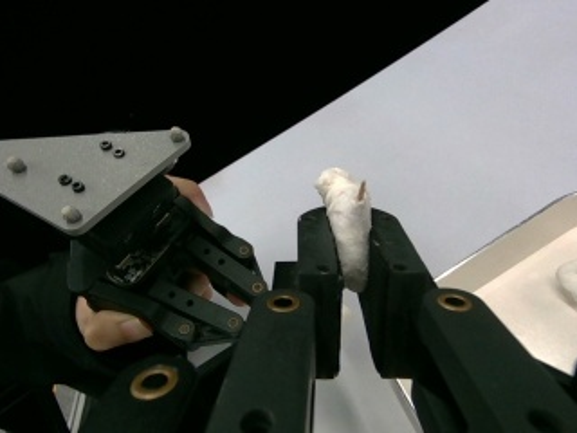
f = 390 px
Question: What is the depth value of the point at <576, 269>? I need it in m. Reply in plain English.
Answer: Approximately 0.171 metres.

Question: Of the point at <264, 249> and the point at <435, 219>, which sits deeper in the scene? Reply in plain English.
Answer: The point at <264, 249>, it's more distant.

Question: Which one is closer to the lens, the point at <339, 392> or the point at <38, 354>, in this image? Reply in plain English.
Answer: The point at <339, 392>.

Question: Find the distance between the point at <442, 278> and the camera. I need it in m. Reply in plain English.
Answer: About 0.203 metres from the camera.

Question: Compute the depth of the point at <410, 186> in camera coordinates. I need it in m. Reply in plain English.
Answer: 0.299 metres from the camera.

